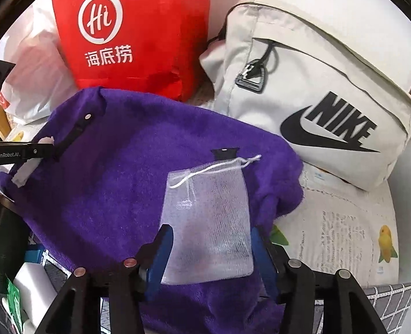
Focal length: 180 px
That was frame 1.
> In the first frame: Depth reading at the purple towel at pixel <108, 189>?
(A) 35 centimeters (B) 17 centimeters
B
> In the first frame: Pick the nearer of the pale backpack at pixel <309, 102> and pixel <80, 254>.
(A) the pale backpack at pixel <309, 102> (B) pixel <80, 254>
B
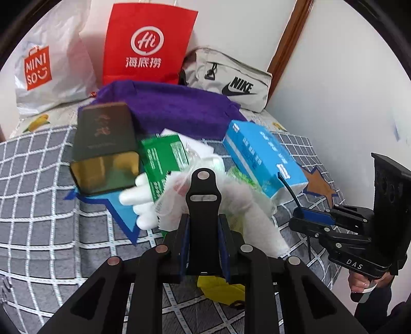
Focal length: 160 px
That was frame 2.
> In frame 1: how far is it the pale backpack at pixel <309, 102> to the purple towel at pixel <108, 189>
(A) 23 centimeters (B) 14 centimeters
A
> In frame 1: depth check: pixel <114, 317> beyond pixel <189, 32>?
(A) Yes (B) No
B
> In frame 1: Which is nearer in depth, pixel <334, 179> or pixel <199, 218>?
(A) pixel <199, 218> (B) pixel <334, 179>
A
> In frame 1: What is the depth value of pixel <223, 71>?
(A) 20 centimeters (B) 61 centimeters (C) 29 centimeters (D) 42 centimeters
A
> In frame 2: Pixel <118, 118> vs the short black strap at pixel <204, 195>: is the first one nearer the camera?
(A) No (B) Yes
A
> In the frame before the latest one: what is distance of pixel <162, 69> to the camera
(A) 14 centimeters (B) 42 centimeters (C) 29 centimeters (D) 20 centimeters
D
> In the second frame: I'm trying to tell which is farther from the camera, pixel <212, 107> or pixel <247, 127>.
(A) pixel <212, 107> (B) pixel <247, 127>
A
